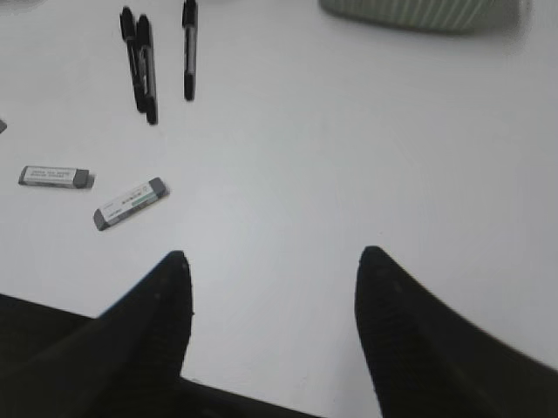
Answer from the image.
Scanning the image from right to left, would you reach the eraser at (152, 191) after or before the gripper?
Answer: after
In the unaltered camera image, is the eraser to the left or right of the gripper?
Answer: left
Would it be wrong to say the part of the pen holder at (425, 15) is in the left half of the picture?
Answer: yes
